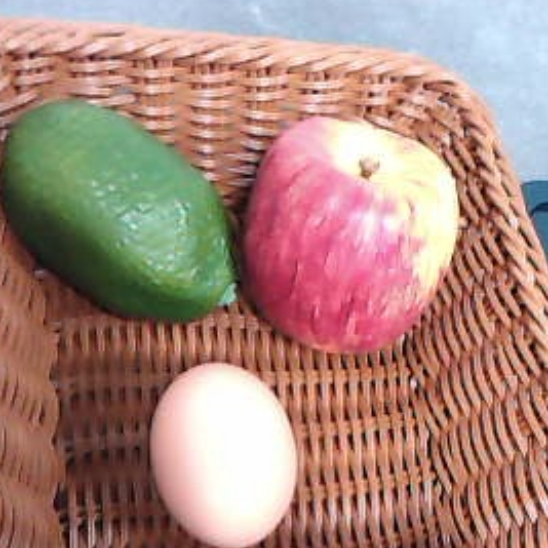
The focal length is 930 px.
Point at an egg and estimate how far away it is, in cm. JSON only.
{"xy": [220, 432], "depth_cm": 27.3}
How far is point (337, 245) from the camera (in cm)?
28.6
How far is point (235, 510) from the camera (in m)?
0.267
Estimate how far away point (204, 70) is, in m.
0.326
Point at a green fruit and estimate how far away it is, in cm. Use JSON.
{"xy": [107, 206], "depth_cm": 28.5}
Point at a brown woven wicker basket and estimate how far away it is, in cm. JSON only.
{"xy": [454, 438], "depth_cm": 32.8}
